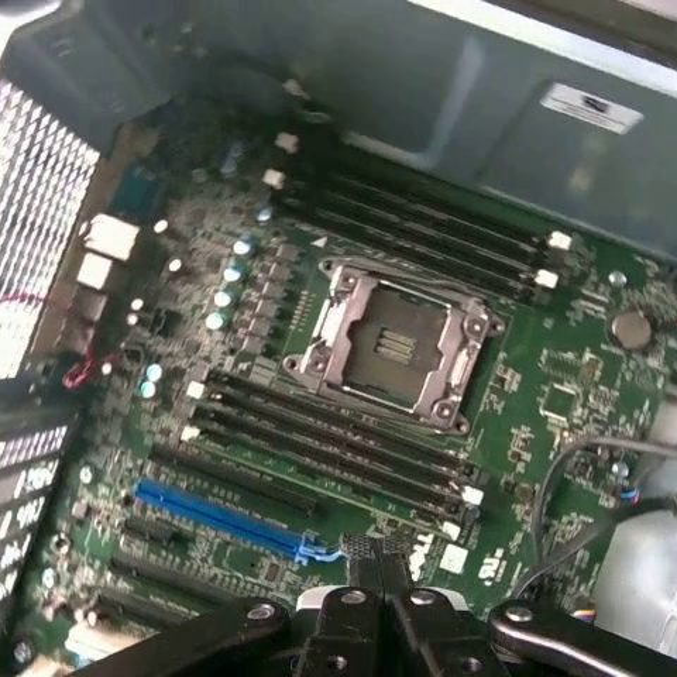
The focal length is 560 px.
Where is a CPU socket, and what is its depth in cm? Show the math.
Position in the image: (395, 346)
Edges: (319, 319), (471, 372)
Span in pixels = sqrt((471 - 319)**2 + (372 - 319)**2) = 161 px
Actual span ~ 8.4 cm
Depth = focal length * actual span / span in pixels = 560 * 8.4 / 161 = 29.2 cm
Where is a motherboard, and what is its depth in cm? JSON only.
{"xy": [367, 346], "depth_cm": 29.3}
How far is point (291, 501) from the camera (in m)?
0.286
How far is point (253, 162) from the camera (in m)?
0.299
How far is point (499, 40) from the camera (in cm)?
16.9
